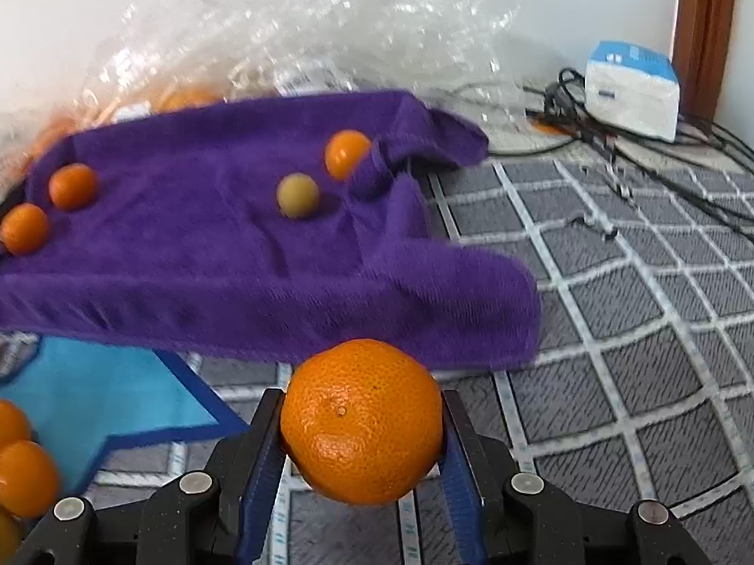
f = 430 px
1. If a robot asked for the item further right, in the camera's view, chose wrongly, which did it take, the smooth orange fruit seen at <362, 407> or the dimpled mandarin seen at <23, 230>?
The dimpled mandarin
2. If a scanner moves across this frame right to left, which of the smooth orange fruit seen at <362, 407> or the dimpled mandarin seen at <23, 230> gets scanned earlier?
The smooth orange fruit
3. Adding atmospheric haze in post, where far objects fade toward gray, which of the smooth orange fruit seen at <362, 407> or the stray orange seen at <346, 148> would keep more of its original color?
The smooth orange fruit
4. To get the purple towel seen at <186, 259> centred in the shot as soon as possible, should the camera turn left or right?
Left
